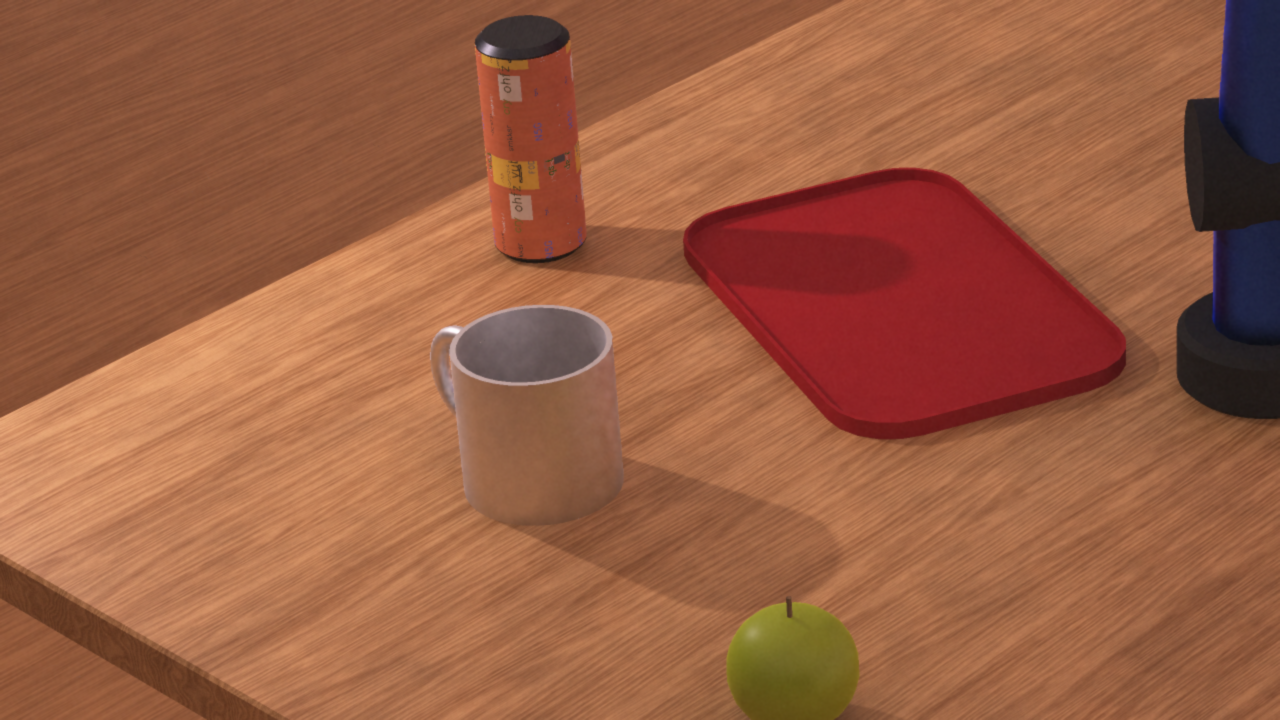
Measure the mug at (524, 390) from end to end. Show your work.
Real size ≈ 11.5 cm
Edges: (517, 307), (536, 525)
Size in pixels = √((536 − 517)² + (525 − 307)²) = 219 px
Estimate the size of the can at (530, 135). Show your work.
Real size ≈ 14.1 cm
Edges: (520, 15), (541, 262)
Size in pixels = √((541 − 520)² + (262 − 15)²) = 248 px
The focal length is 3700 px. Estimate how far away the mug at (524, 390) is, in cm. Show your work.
Depth = focal length × real size ÷ size in pixels = 3700 × 11.5 ÷ 219 = 194.3 cm
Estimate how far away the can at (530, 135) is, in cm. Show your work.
Depth = focal length × real size ÷ size in pixels = 3700 × 14.1 ÷ 248 = 210.4 cm
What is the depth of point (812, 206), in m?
2.13
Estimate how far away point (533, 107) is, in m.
2.05
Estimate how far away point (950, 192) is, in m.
2.14
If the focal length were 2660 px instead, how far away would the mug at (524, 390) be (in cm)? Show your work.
Depth = focal length × real size ÷ size in pixels = 2660 × 11.5 ÷ 219 = 139.7 cm
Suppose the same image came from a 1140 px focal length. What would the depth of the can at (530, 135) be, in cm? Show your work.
Depth = focal length × real size ÷ size in pixels = 1140 × 14.1 ÷ 248 = 64.8 cm
